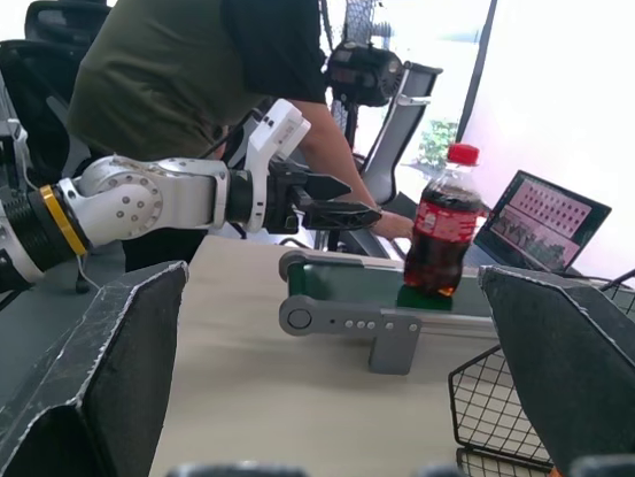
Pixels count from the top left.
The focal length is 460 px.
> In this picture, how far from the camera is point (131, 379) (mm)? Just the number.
68
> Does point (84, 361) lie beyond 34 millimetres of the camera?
Yes
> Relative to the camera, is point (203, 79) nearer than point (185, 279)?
No
